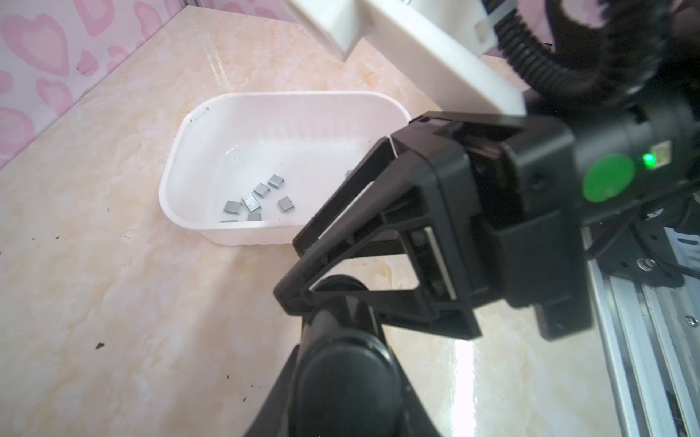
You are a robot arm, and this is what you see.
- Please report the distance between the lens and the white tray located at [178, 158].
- 24 cm
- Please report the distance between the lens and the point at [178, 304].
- 24 cm
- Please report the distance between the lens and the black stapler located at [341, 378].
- 6 cm
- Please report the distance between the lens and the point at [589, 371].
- 22 cm
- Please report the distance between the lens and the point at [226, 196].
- 30 cm
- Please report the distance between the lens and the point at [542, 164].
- 6 cm
